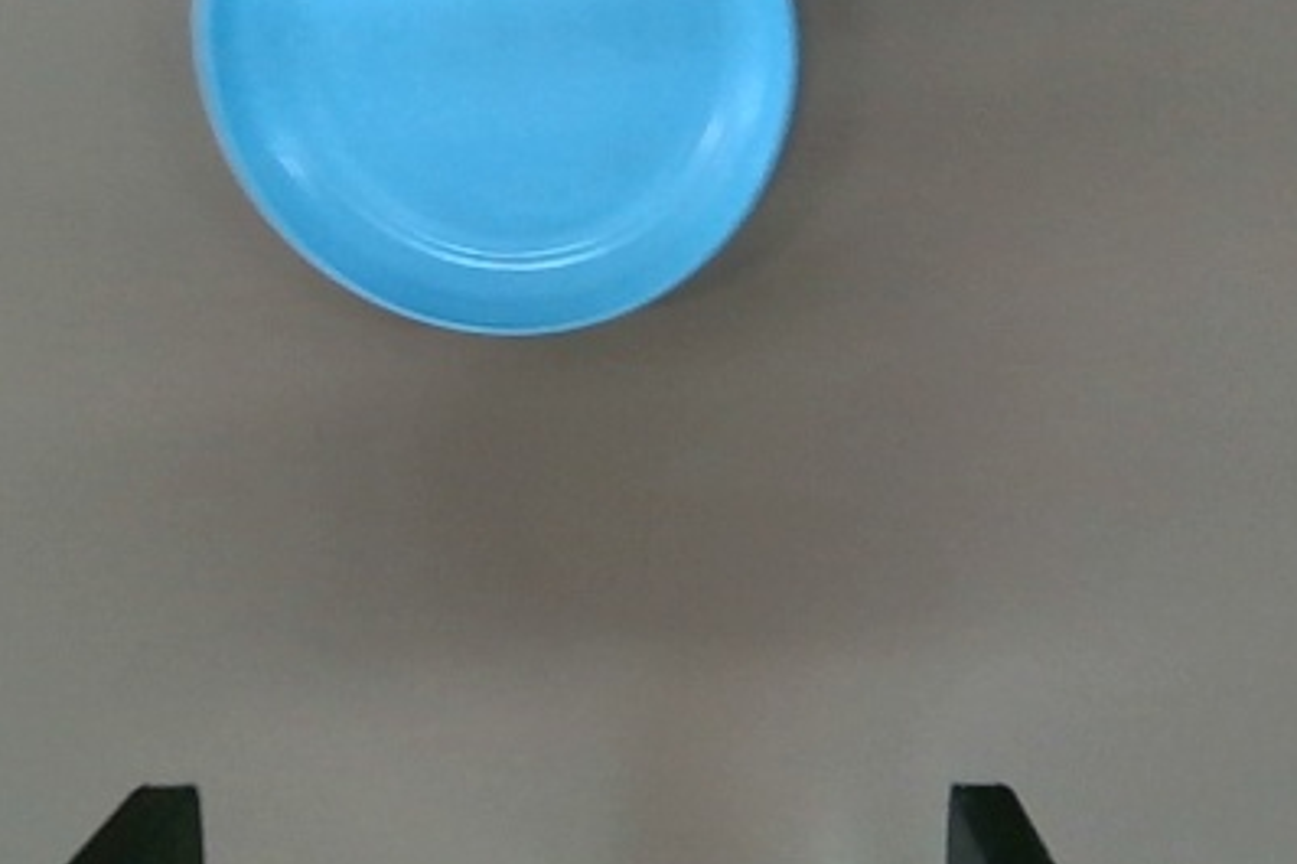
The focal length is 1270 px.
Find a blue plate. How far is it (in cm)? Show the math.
Pixel: (493, 8)
Edges: (197, 37), (793, 37)
Apparent span = 793 - 197 = 596 px
Physical span ≈ 19.7 cm
Depth = focal length × physical span / apparent span = 1270 × 19.7 / 596 = 42.0 cm
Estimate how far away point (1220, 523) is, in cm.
52.4
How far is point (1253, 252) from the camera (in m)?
0.474
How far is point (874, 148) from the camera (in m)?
0.458
